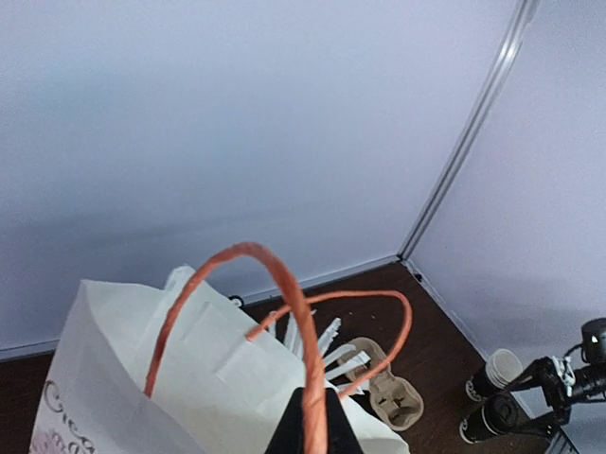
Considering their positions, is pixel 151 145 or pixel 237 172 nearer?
pixel 151 145

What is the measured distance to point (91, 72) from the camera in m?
0.274

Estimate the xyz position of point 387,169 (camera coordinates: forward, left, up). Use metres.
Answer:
(0.678, -0.167, 0.147)

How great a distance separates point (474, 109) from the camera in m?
0.681

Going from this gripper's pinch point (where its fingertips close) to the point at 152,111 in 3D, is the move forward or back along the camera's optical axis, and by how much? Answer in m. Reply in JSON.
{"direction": "forward", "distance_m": 0.258}

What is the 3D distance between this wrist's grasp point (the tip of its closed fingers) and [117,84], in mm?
391

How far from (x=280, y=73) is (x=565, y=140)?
2.014 feet

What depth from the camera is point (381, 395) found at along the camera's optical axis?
0.570 m

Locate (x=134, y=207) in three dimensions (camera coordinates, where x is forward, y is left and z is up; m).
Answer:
(0.426, 0.264, 0.043)

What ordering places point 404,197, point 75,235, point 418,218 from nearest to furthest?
point 75,235, point 404,197, point 418,218

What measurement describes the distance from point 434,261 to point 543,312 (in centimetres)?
36.3

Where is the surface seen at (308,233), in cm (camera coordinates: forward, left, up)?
(68.0, 0.7, 0.7)

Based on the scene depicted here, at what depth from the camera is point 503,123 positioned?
2.127ft

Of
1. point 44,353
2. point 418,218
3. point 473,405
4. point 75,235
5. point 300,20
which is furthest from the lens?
point 418,218

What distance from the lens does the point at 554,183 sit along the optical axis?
0.570 metres

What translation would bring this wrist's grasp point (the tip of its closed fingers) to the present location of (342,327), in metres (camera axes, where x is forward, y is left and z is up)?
(0.614, -0.069, -0.156)

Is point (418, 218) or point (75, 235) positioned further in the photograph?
point (418, 218)

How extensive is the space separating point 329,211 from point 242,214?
199 millimetres

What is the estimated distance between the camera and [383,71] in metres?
0.489

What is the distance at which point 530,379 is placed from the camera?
0.423 meters

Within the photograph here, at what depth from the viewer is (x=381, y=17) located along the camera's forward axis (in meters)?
0.411

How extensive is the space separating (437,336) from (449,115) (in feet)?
1.790

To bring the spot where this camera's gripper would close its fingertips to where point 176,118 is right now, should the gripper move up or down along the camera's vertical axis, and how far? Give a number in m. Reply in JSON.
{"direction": "up", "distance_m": 0.208}

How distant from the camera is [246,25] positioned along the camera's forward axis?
33.5 centimetres

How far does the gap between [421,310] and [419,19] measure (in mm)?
689

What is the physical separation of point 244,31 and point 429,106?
1.396 feet

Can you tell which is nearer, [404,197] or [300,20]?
[300,20]
